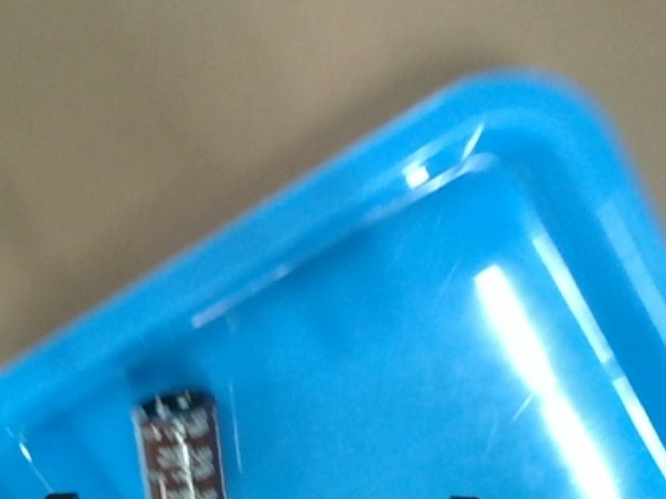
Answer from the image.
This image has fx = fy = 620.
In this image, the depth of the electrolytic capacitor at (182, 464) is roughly 20.6 centimetres.
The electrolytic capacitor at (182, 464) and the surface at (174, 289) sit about 6.3 centimetres from each other.
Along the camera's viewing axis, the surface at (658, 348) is 20.1 centimetres out.
